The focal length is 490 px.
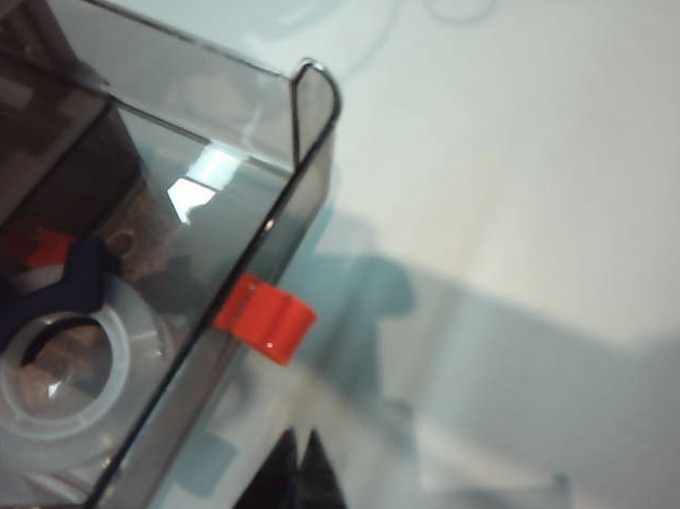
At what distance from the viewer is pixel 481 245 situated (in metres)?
0.23

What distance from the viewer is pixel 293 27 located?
0.958 feet

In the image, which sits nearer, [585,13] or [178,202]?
[178,202]

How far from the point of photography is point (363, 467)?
0.18 metres

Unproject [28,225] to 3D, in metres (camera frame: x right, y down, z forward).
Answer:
(-0.114, -0.011, 0.183)

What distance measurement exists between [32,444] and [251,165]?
147mm

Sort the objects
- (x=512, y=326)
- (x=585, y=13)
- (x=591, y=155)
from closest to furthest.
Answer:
1. (x=512, y=326)
2. (x=591, y=155)
3. (x=585, y=13)

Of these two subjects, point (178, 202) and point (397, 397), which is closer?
point (397, 397)

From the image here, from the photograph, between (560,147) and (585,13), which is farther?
(585,13)

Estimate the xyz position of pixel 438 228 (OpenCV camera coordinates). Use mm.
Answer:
(47, -12, 233)

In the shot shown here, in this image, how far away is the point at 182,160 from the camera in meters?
0.24

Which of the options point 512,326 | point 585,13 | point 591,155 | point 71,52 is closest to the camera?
point 71,52

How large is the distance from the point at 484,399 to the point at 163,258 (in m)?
0.15

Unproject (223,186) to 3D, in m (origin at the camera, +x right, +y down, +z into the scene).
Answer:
(-0.056, -0.033, 0.238)

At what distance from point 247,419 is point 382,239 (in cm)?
9.8

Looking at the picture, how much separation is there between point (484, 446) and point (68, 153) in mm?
191

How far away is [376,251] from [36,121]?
0.458 feet

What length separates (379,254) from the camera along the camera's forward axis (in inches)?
8.84

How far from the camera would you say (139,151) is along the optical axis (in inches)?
9.66

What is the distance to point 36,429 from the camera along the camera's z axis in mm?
182

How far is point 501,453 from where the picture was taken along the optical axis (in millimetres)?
186

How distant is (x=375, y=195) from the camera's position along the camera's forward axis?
0.24m

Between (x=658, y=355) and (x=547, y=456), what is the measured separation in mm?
70
